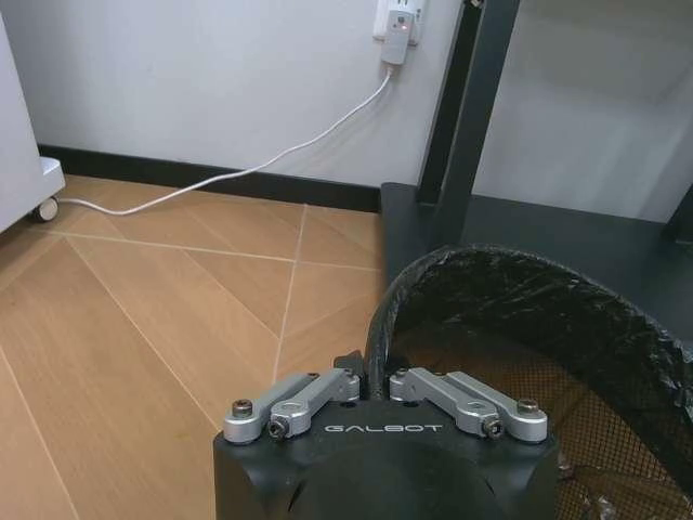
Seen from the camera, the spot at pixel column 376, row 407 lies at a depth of 148mm.
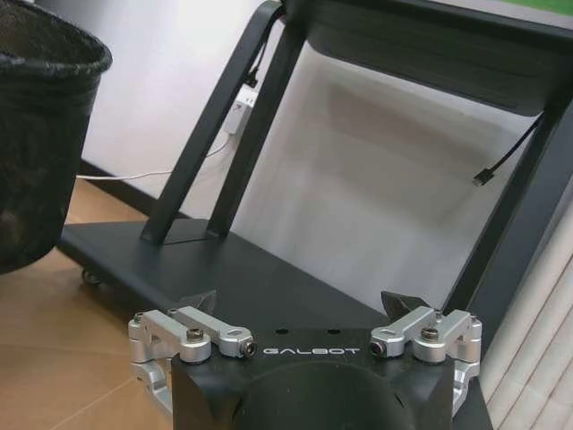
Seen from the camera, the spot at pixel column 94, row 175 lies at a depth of 1088mm.
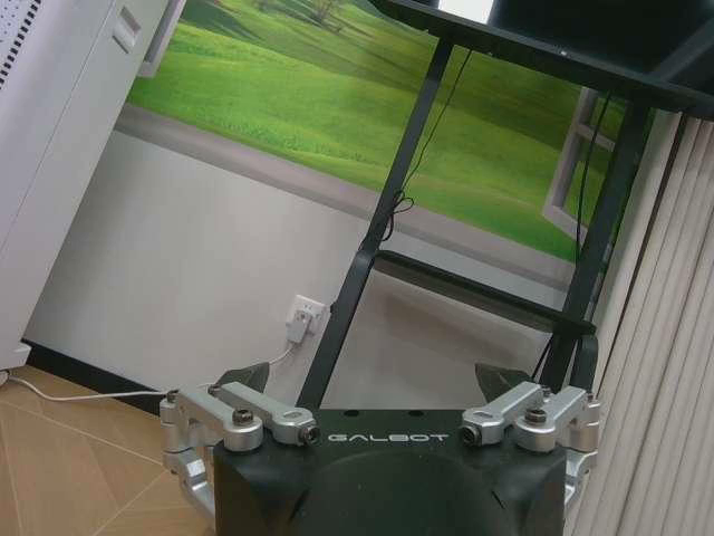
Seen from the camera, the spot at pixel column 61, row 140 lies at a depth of 872mm.
